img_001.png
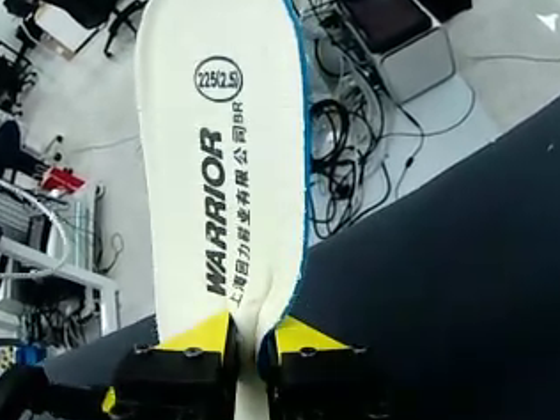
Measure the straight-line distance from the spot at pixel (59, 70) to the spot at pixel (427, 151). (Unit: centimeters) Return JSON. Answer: {"answer_cm": 398.3}
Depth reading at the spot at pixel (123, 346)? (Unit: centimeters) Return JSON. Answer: {"answer_cm": 37.9}
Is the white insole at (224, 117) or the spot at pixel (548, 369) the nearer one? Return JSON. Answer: {"answer": "white insole at (224, 117)"}
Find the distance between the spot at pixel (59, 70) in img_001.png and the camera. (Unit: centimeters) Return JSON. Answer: {"answer_cm": 341.7}
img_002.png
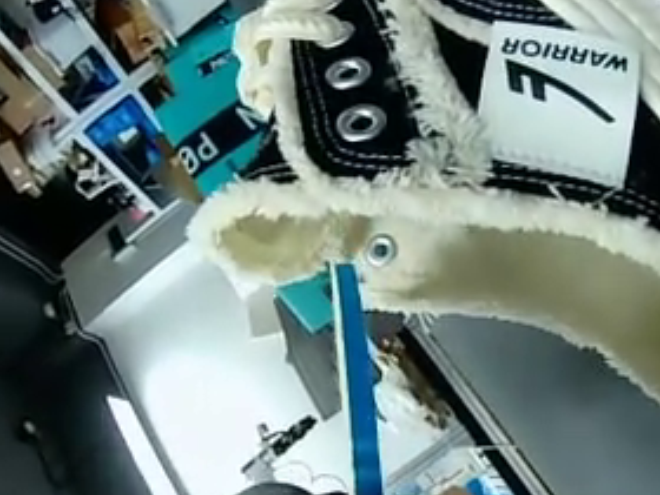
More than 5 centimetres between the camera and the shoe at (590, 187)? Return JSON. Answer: {"answer": true}
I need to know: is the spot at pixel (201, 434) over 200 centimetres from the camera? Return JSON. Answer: {"answer": true}
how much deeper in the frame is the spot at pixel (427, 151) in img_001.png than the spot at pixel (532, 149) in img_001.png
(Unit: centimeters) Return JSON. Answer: {"answer_cm": 75.2}
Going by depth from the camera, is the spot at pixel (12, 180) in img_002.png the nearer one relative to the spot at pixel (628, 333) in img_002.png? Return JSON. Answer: {"answer": false}
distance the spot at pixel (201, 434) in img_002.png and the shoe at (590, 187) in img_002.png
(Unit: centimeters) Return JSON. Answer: {"answer_cm": 378.8}
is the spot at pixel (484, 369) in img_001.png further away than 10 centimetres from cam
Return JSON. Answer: {"answer": true}
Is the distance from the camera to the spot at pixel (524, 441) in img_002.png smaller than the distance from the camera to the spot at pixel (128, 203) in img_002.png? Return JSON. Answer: {"answer": true}
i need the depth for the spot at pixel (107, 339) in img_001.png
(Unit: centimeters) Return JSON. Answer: {"answer_cm": 39.6}
